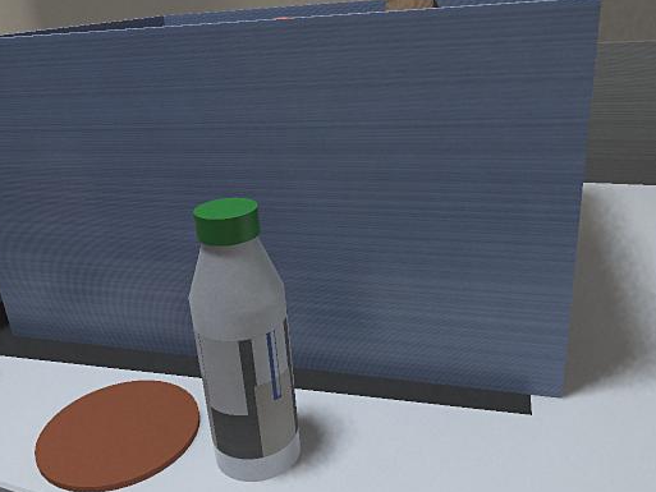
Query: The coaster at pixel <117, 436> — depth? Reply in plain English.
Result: Close to 34.9 centimeters.
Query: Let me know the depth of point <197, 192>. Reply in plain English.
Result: Close to 37.6 centimeters.
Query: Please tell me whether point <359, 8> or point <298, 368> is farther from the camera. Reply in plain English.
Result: My answer is point <359, 8>.
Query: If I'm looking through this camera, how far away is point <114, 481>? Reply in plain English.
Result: 31.7 centimeters or so.
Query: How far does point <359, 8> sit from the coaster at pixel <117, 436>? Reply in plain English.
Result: I get 43.9 centimeters.
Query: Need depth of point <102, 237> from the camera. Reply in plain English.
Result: Around 41.0 centimeters.
